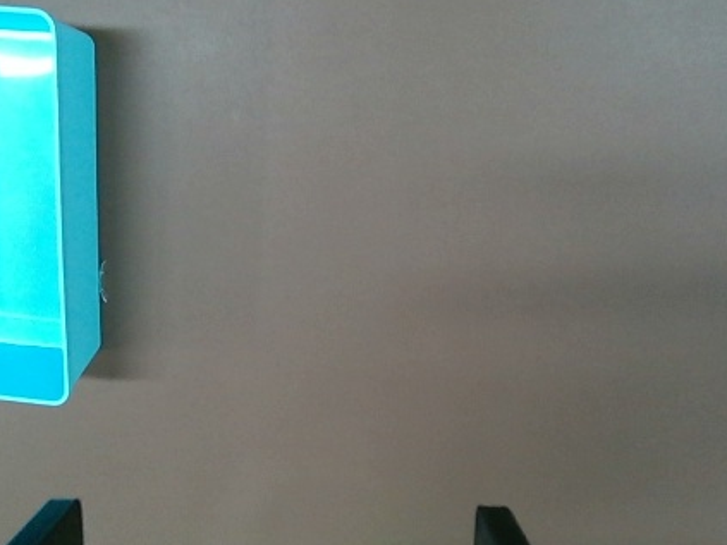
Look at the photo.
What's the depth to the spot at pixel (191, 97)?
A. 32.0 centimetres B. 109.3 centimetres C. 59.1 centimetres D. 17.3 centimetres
C
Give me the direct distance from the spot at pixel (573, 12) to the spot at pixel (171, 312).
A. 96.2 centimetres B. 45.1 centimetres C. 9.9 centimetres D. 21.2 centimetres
B
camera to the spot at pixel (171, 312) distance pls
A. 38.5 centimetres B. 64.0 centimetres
B
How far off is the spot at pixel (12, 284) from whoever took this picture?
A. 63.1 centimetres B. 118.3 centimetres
A
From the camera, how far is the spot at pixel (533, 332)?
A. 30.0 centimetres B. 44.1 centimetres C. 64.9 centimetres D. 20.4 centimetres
C
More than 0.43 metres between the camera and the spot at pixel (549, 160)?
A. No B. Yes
B
